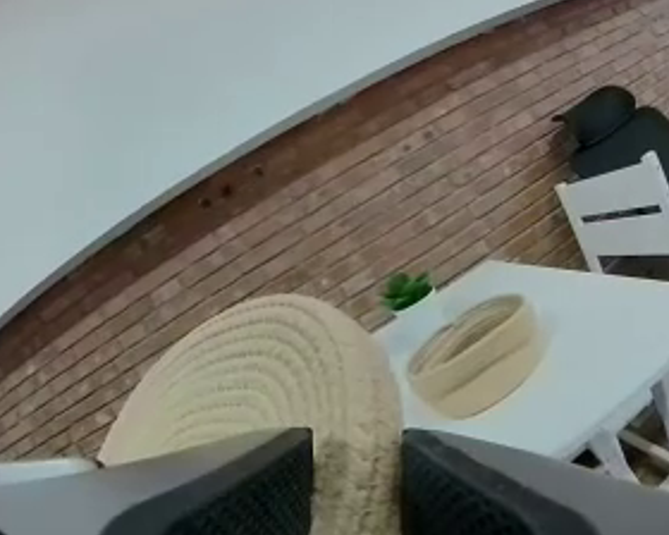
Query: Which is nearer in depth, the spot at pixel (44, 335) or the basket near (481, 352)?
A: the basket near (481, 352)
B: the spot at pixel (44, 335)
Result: A
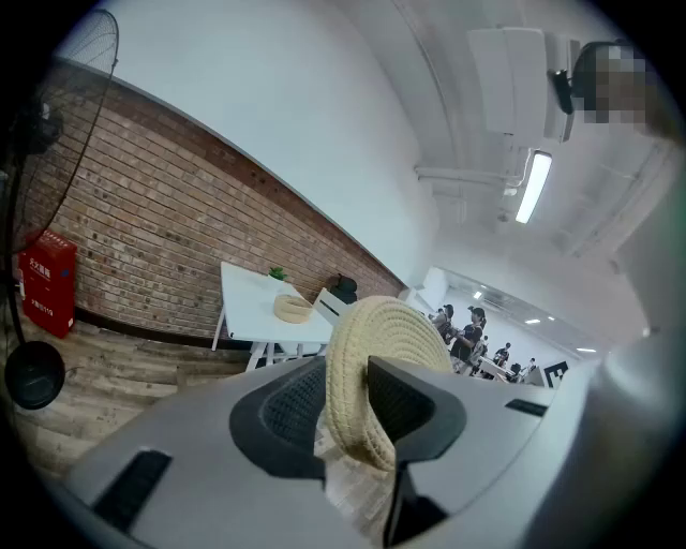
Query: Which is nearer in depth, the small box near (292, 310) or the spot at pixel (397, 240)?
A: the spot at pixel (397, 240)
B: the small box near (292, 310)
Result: B
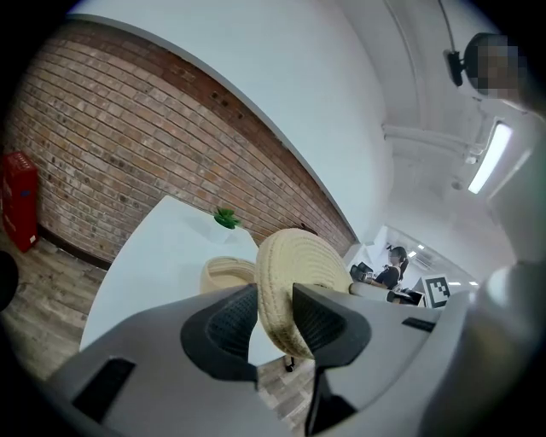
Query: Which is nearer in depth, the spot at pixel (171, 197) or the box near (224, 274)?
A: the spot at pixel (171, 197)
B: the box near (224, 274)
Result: B
